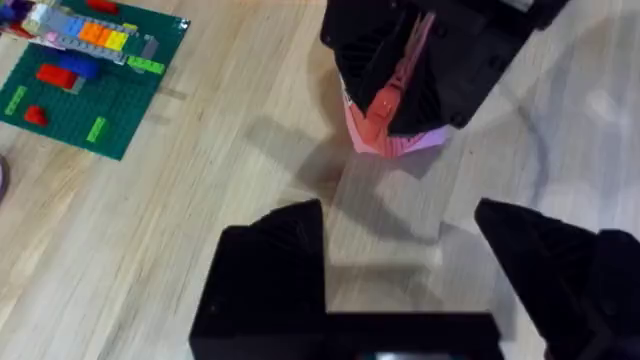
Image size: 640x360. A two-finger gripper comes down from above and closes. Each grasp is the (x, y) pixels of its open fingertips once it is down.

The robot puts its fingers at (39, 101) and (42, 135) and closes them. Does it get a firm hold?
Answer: Yes

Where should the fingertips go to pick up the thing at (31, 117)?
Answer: [[21, 123], [58, 113]]

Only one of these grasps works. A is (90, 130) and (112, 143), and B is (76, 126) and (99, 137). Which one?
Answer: A

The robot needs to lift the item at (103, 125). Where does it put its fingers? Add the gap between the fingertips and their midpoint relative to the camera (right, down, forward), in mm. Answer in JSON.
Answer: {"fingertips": [[98, 151], [106, 116]], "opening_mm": 37, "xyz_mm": [-203, -47, 344]}

